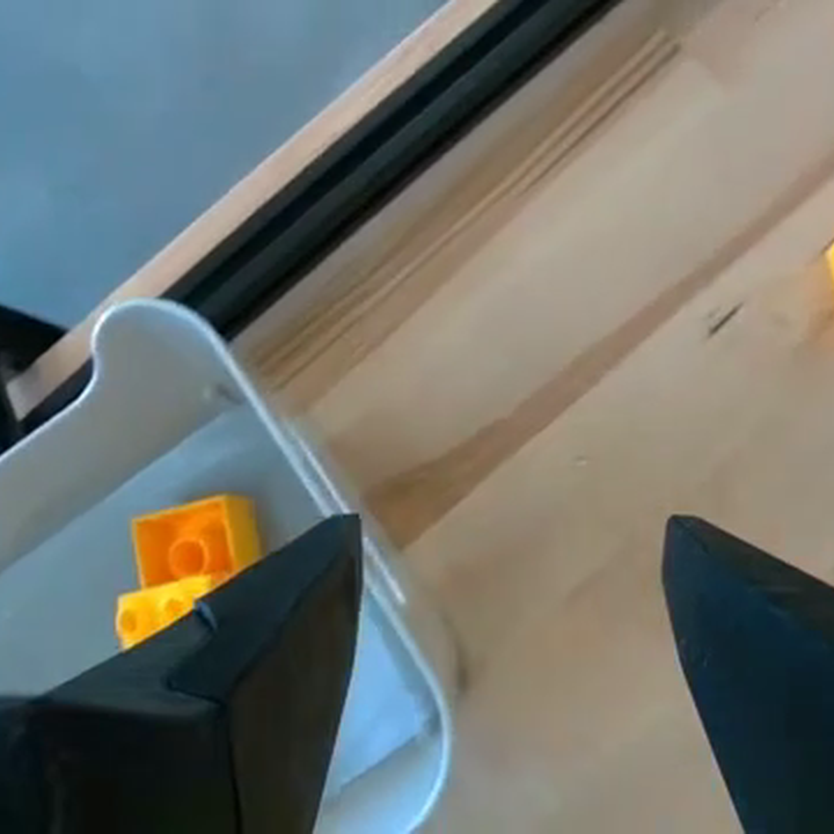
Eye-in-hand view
Along the line the hand is pointing, how far ahead of the fingertips does the white tray seen at (211, 406) lie? Report lengths in mm. Reply in plain English.
Approx. 142 millimetres.

Does aligning the hand with the white tray seen at (211, 406) involve moving right? Answer yes or no.
No

